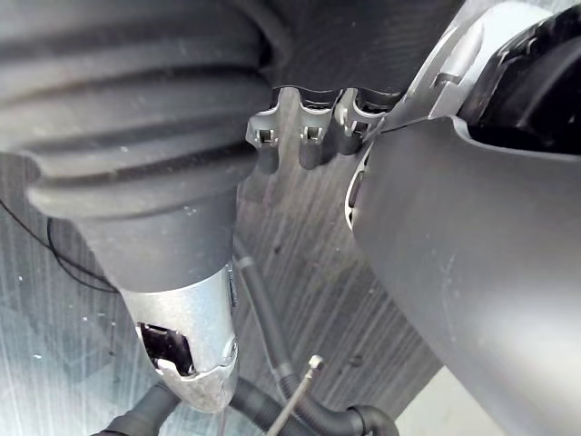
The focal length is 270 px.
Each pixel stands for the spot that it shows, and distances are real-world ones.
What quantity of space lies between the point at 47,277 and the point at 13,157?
0.34 meters

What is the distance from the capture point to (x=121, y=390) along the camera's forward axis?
930mm

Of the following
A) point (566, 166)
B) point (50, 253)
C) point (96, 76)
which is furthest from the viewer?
point (50, 253)

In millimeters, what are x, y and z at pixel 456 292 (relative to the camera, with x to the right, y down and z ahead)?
(48, 18, 76)

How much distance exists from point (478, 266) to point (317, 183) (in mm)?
536

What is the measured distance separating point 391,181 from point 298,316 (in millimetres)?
665

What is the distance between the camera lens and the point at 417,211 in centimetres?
10.6

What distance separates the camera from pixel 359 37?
0.07 meters

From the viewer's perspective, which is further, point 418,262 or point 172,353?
point 418,262

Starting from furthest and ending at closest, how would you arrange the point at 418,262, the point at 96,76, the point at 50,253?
the point at 50,253
the point at 418,262
the point at 96,76

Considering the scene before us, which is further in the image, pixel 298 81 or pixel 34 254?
pixel 34 254

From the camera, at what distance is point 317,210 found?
0.62 meters

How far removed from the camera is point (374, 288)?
2.250 feet

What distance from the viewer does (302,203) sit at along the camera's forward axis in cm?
61.7

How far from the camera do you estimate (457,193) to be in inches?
3.41

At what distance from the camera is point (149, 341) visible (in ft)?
0.21

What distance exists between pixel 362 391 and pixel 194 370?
93.0 cm

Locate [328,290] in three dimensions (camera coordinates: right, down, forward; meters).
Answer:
(0.116, 0.158, 0.703)

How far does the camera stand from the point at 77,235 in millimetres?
716

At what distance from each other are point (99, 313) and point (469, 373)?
3.189ft

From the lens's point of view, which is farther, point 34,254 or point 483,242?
point 34,254

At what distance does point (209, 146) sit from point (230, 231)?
2.0cm

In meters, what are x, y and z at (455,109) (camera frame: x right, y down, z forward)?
(0.096, -0.067, 0.152)
